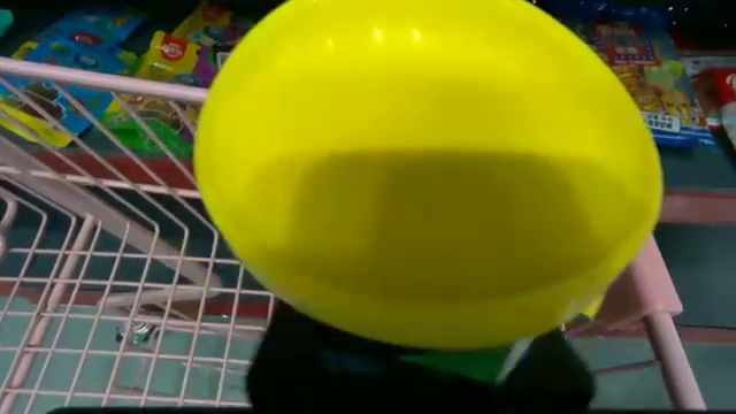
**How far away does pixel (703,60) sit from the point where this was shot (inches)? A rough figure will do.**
The picture puts pixel (703,60) at a depth of 20 in.

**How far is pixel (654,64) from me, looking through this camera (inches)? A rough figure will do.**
The range from the camera to pixel (654,64) is 18 in.

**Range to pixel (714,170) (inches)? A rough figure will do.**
The picture puts pixel (714,170) at a depth of 17 in.

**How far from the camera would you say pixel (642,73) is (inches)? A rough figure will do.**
From the lens, pixel (642,73) is about 18 in away.

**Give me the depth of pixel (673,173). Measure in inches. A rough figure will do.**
Pixel (673,173) sits 17 in from the camera.

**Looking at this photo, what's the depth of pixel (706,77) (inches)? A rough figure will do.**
The distance from the camera to pixel (706,77) is 18 in.

